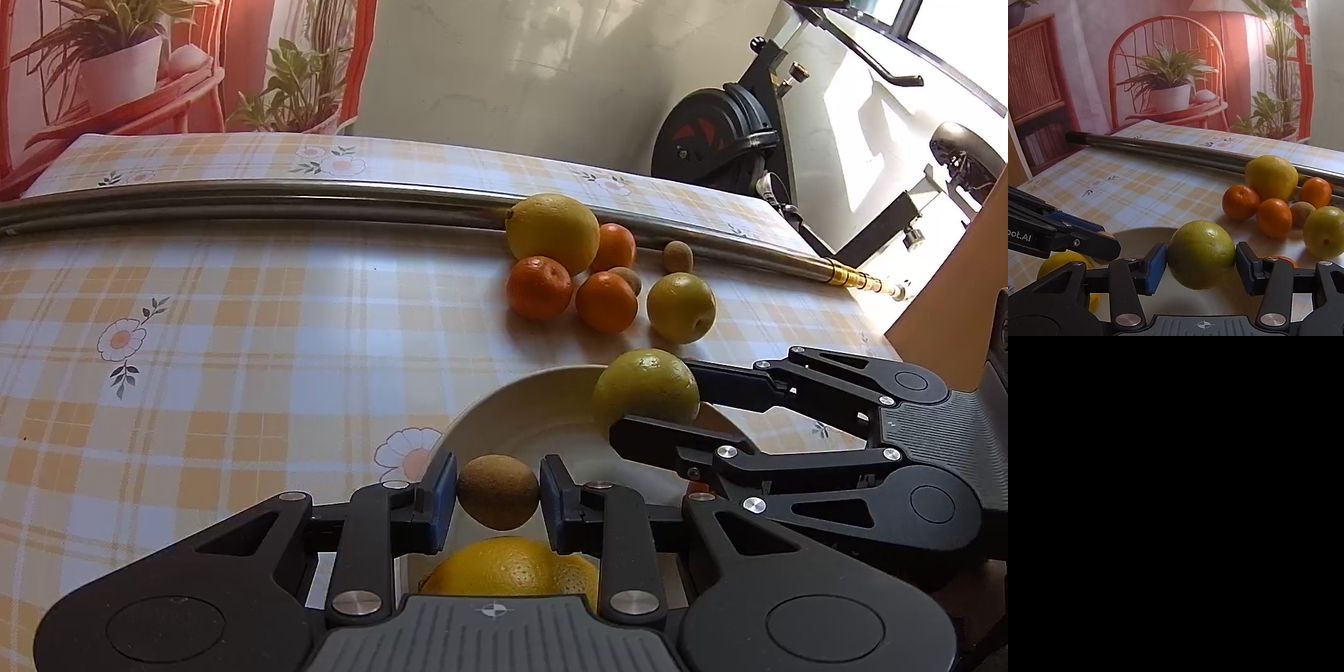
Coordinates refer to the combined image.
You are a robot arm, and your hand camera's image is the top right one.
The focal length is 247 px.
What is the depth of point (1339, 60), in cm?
97.2
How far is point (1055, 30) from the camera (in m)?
0.499
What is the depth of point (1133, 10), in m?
0.578
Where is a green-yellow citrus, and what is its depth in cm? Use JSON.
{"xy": [1201, 255], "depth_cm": 12.3}
